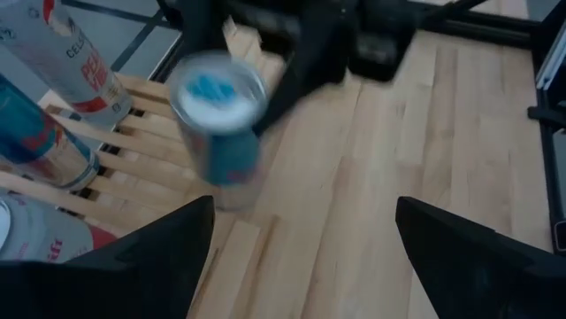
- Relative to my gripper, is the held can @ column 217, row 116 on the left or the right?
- left
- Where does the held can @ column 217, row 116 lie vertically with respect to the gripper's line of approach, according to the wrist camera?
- up: 27 mm
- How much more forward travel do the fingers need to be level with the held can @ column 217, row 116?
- around 48 mm
